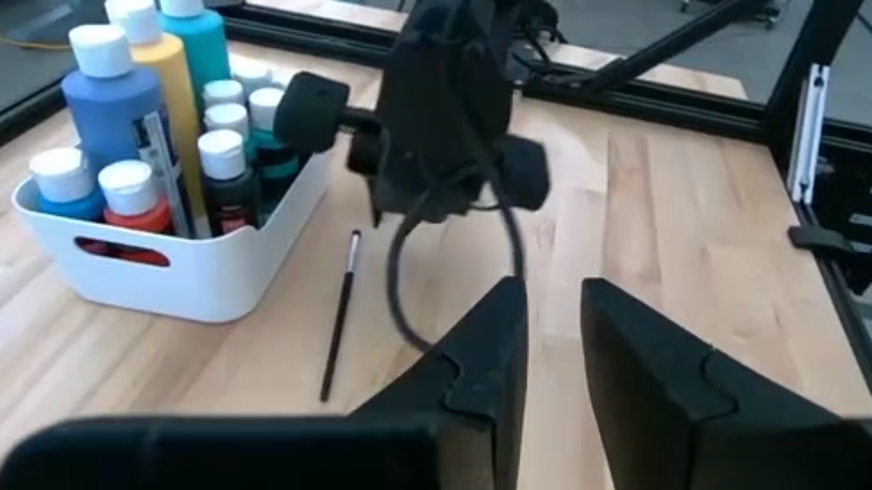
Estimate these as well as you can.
Relative to the gripper, the white tray @ (x=195, y=283) is on the left.
The along-axis distance from the fingertips to the white tray @ (x=195, y=283) works out to 0.221 m.
